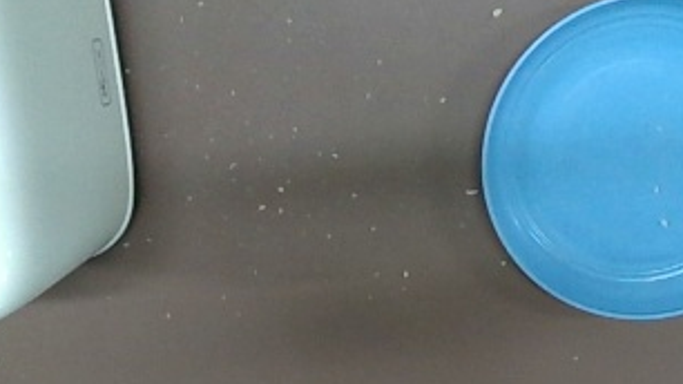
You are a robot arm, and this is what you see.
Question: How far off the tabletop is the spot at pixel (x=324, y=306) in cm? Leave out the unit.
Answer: 0.0

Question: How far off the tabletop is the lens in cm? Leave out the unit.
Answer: 53.1

